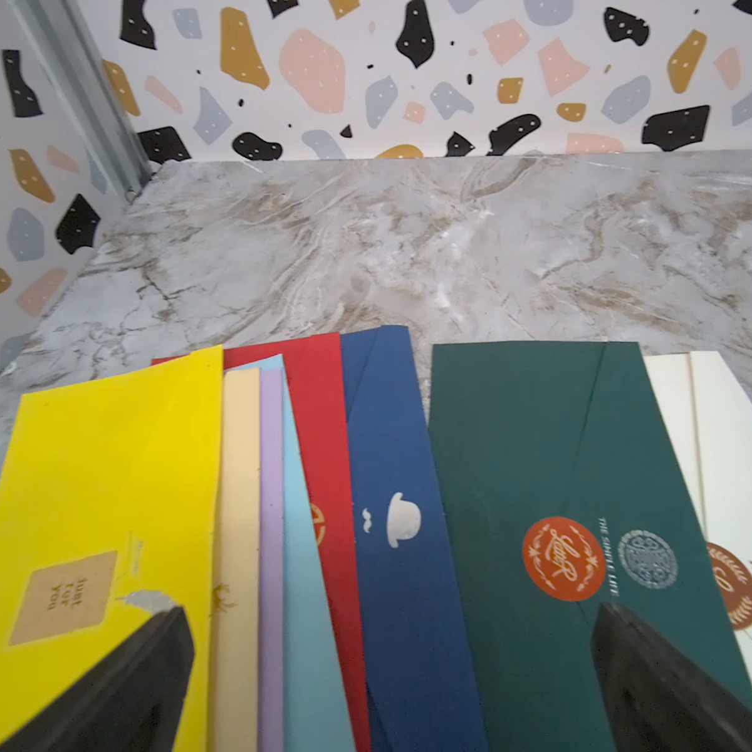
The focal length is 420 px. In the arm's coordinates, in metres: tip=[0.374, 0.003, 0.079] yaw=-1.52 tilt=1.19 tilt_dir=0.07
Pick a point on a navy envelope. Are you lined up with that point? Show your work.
Navy envelope: pixel (422, 690)
Going straight down, the gripper lands at: (402, 679)
Offset right in the picture ≈ 0.006 m
Offset up in the picture ≈ -0.003 m
Picture right, in the arm's axes = (cos(yaw), sin(yaw)) = (cos(-1.52), sin(-1.52)) = (0.051, -0.999)
Picture up, in the arm's axes = (-sin(yaw), cos(yaw)) = (0.999, 0.051)
Move = offset right × picture right + offset up × picture up = 0.006 × (0.051, -0.999) + (-0.003) × (0.999, 0.051) = (-0.003, -0.006) m
New position = tip + move = (0.374, 0.003) + (-0.003, -0.006) = (0.371, -0.003) m
Distance to move = √((-0.003)² + (-0.006)²) = 0.007 m
Lined up (within 0.02 m)? 0.007 < 0.02, so yes
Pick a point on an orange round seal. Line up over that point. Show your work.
Orange round seal: pixel (564, 554)
Going straight down, the gripper lands at: (402, 679)
Offset right in the picture ≈ 0.064 m
Offset up in the picture ≈ 0.038 m
Picture right, in the arm's axes = (cos(yaw), sin(yaw)) = (cos(-1.52), sin(-1.52)) = (0.051, -0.999)
Picture up, in the arm's axes = (-sin(yaw), cos(yaw)) = (0.999, 0.051)
Move = offset right × picture right + offset up × picture up = 0.064 × (0.051, -0.999) + 0.038 × (0.999, 0.051) = (0.041, -0.062) m
New position = tip + move = (0.374, 0.003) + (0.041, -0.062) = (0.415, -0.059) m
Distance to move = √(0.041² + (-0.062)²) = 0.074 m
Lined up before the move (within 0.02 m)? 0.074 ≥ 0.02, so no
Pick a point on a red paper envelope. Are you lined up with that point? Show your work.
Red paper envelope: pixel (313, 353)
Going straight down, the gripper lands at: (402, 679)
Offset right in the picture ≈ -0.048 m
Offset up in the picture ≈ 0.145 m
Picture right, in the arm's axes = (cos(yaw), sin(yaw)) = (cos(-1.52), sin(-1.52)) = (0.051, -0.999)
Picture up, in the arm's axes = (-sin(yaw), cos(yaw)) = (0.999, 0.051)
Move = offset right × picture right + offset up × picture up = -0.048 × (0.051, -0.999) + 0.145 × (0.999, 0.051) = (0.142, 0.055) m
New position = tip + move = (0.374, 0.003) + (0.142, 0.055) = (0.516, 0.058) m
Distance to move = √(0.142² + 0.055²) = 0.152 m
Lined up (within 0.02 m)? 0.152 ≥ 0.02, so no
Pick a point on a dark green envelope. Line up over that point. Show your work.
Dark green envelope: pixel (547, 429)
Going straight down, the gripper lands at: (402, 679)
Offset right in the picture ≈ 0.071 m
Offset up in the picture ≈ 0.094 m
Picture right, in the arm's axes = (cos(yaw), sin(yaw)) = (cos(-1.52), sin(-1.52)) = (0.051, -0.999)
Picture up, in the arm's axes = (-sin(yaw), cos(yaw)) = (0.999, 0.051)
Move = offset right × picture right + offset up × picture up = 0.071 × (0.051, -0.999) + 0.094 × (0.999, 0.051) = (0.098, -0.066) m
New position = tip + move = (0.374, 0.003) + (0.098, -0.066) = (0.472, -0.063) m
Distance to move = √(0.098² + (-0.066)²) = 0.118 m
Lined up before the move (within 0.02 m)? 0.118 ≥ 0.02, so no
